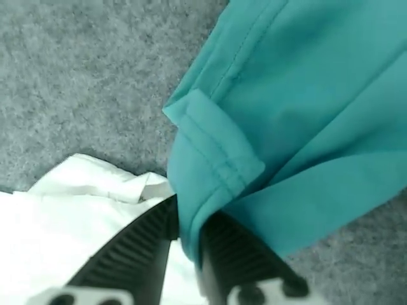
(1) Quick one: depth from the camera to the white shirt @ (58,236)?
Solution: The depth is 6.2 inches.
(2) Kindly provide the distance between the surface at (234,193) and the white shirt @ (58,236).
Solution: Roughly 4.1 inches.
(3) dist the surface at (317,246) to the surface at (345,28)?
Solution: Around 4.7 inches, point to point.
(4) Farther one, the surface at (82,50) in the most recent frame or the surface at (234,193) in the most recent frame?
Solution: The surface at (82,50) in the most recent frame is more distant.
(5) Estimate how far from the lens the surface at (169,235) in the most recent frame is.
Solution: Estimated at 4.5 inches.
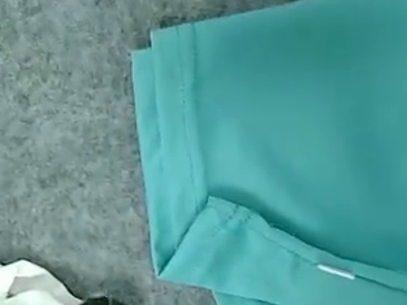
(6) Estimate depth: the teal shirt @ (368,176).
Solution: That's 10.2 inches.
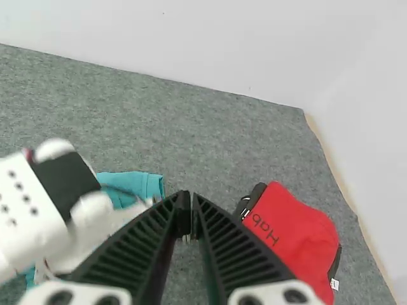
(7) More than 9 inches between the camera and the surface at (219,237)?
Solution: no
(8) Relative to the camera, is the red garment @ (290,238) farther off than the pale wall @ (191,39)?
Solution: no
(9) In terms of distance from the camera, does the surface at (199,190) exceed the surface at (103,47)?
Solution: no
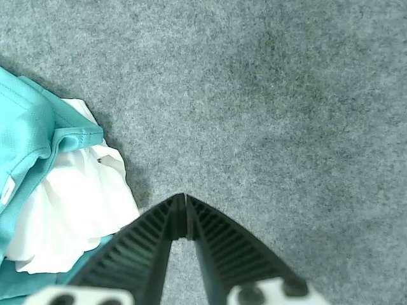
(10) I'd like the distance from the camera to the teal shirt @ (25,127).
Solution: 7.5 inches, roughly.
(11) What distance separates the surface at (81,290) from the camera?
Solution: Its depth is about 2.9 inches.
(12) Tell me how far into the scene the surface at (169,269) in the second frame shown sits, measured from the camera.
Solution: I'd estimate 10.1 inches.
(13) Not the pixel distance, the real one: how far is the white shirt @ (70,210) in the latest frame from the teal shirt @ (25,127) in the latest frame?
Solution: 2.6 inches or so.
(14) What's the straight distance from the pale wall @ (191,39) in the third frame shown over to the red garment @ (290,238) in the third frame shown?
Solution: Best guess: 15.2 inches.
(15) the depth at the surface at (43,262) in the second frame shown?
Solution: Roughly 10.2 inches from the viewpoint.
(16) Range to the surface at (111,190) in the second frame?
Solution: Roughly 10.3 inches from the viewpoint.
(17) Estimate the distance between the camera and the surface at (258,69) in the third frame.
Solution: The depth is 24.1 inches.
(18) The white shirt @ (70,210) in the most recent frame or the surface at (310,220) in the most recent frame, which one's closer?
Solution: Should be the white shirt @ (70,210) in the most recent frame.
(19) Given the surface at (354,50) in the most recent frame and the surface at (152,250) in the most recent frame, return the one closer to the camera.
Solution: The surface at (152,250) in the most recent frame, I think.
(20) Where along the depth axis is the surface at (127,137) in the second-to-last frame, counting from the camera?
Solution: About 18.3 inches from the camera.
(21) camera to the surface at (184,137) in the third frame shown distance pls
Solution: Close to 20.2 inches.
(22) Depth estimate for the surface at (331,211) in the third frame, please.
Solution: Depth: 21.4 inches.
